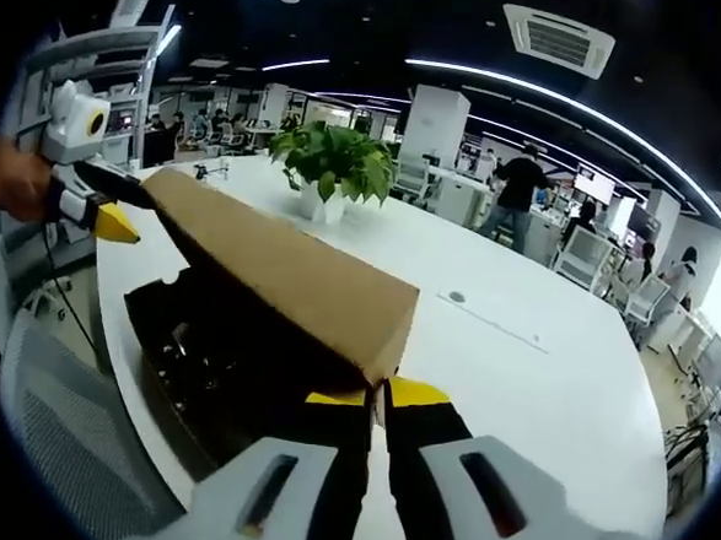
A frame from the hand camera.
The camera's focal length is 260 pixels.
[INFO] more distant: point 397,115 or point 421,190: point 397,115
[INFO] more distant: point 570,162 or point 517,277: point 570,162
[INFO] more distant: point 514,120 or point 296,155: point 514,120
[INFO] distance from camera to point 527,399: 0.32 m
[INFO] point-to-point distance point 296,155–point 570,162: 6.62 m
